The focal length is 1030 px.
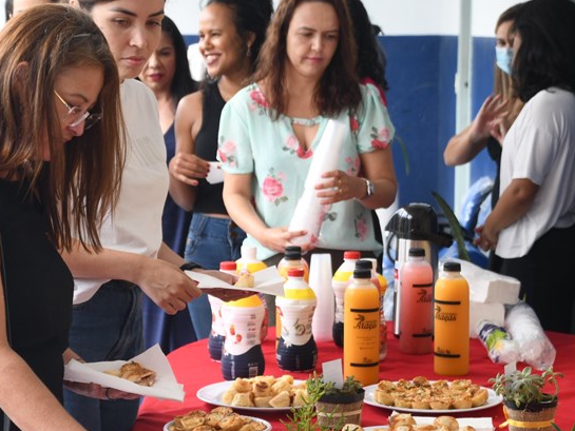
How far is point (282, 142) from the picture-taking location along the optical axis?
3.17m

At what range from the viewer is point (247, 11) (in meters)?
3.70

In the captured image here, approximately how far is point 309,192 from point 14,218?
1482 mm

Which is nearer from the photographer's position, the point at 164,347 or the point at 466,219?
the point at 164,347

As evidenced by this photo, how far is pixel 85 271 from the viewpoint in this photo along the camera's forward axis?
211 centimetres

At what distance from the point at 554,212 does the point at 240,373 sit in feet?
5.94

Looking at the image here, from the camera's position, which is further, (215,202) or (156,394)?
(215,202)

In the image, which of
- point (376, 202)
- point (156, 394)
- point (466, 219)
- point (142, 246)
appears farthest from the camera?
point (466, 219)

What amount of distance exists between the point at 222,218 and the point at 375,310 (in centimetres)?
140

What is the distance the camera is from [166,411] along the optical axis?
2.02 m

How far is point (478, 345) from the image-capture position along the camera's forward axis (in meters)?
2.56

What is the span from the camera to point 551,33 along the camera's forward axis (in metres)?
3.69

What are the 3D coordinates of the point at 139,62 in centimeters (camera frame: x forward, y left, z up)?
(226, 32, 34)

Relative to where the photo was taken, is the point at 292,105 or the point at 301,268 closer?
the point at 301,268

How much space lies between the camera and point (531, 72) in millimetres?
3689

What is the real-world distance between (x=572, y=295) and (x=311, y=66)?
1.32 metres

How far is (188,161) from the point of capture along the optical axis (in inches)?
140

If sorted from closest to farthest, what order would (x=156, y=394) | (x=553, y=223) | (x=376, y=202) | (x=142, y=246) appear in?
(x=156, y=394) → (x=142, y=246) → (x=376, y=202) → (x=553, y=223)

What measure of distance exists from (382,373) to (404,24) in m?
6.48

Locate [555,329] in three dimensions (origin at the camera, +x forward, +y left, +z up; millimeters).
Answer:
(3732, -958, -408)

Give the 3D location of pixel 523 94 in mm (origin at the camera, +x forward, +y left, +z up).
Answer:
(3742, -848, 436)

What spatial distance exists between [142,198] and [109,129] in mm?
540

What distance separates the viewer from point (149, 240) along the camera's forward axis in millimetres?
2300
